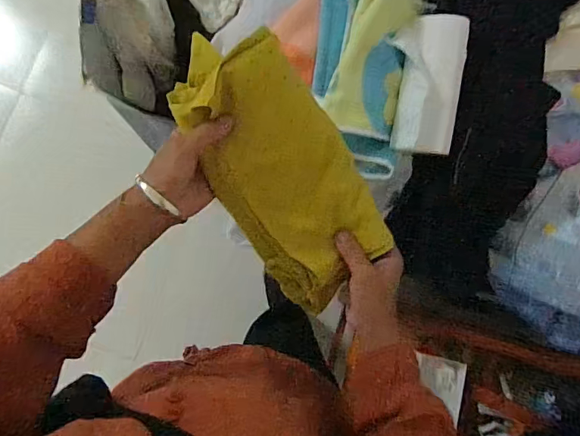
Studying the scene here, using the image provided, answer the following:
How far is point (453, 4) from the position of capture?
69.7 centimetres

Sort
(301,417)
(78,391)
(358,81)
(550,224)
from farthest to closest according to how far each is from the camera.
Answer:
(550,224), (358,81), (78,391), (301,417)

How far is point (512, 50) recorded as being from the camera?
0.663m

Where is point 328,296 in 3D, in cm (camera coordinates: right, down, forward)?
(4.1, 8.2, 46.0)

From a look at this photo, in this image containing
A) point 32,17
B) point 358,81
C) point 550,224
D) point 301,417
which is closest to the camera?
point 301,417

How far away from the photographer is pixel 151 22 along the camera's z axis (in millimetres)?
936

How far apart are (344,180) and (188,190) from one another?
0.158 meters

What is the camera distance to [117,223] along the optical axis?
0.386 m

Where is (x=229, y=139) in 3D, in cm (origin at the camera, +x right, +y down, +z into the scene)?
(-5.6, -7.3, 40.6)

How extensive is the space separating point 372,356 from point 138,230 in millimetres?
262

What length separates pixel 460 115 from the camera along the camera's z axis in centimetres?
77.9

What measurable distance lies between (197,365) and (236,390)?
88mm

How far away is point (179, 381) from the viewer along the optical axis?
0.398m

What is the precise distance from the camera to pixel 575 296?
594 mm

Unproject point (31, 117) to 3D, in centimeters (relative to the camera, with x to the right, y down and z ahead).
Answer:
(-90.6, -35.0, 152.5)

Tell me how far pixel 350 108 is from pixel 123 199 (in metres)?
0.313

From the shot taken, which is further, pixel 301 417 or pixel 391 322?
pixel 391 322

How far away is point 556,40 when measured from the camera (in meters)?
0.637

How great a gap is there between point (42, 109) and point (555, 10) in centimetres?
157.3

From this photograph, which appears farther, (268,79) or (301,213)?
(301,213)

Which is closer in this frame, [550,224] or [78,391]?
[78,391]

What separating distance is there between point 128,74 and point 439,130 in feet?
2.444

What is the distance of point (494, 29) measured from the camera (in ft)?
2.230
